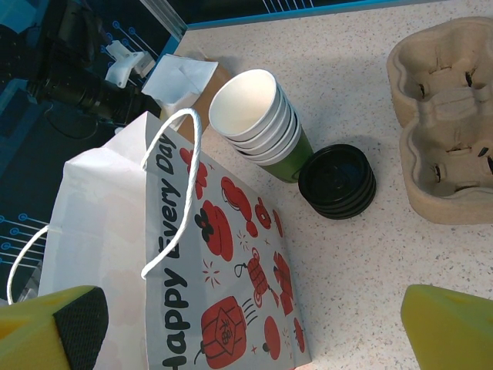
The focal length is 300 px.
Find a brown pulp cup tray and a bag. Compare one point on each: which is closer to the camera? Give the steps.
Brown pulp cup tray: at (441, 65), depth ≈ 34.9 cm
Bag: at (218, 298), depth ≈ 23.0 cm
Depths: 23.0 < 34.9
Closer: bag
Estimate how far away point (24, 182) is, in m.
0.69
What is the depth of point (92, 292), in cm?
8.6
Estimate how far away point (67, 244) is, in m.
0.27
